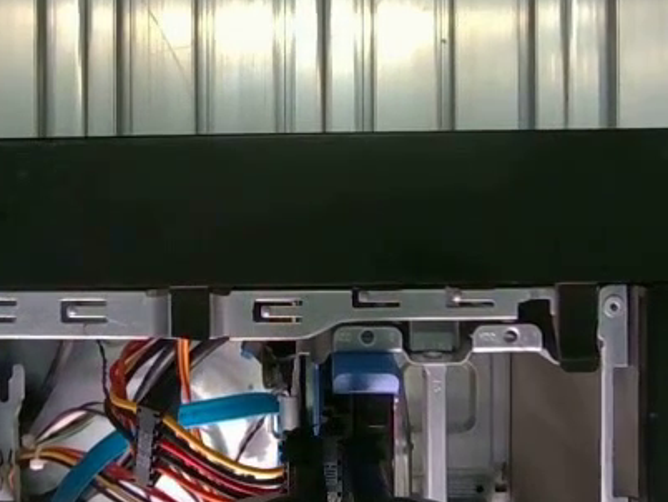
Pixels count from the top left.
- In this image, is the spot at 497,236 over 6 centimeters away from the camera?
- Yes.
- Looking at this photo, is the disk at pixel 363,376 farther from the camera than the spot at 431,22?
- No.
